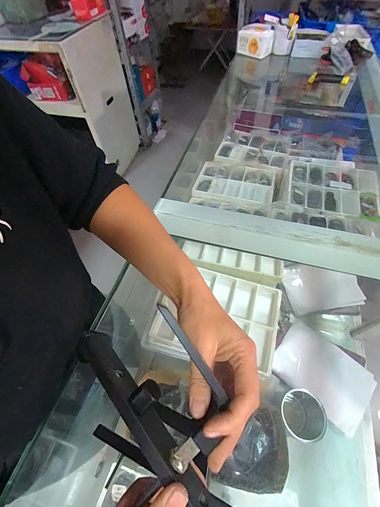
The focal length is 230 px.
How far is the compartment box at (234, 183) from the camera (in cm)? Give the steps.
Endpoints: (196, 178), (273, 189)
Real size ≈ 25.0 cm
Size in pixels = √((273 - 196)² + (189 - 178)²) = 78 px
Distance from the camera = focal length × real size / size in pixels = 230 × 25.0 / 78 = 73.7 cm
